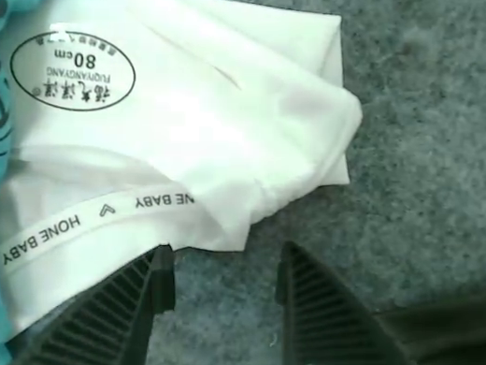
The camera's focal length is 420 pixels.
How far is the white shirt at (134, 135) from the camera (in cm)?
12.4
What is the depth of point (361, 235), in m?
0.151
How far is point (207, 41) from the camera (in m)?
0.120
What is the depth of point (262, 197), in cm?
11.9
